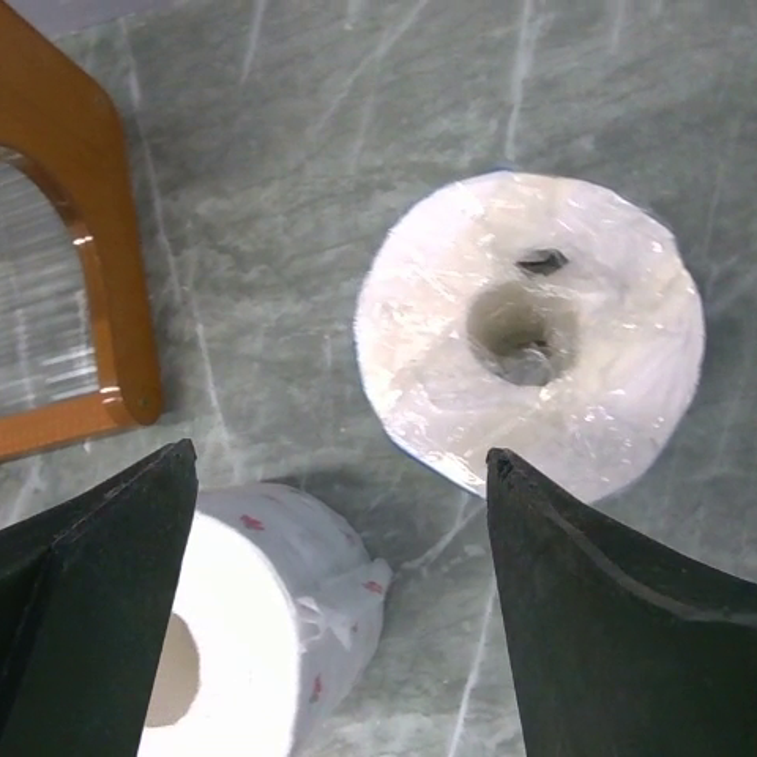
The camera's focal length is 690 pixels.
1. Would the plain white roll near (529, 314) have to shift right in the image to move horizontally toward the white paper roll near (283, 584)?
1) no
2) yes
1
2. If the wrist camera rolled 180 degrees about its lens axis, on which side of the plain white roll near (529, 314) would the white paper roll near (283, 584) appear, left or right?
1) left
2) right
2
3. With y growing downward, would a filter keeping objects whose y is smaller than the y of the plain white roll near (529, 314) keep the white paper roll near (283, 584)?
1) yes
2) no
2
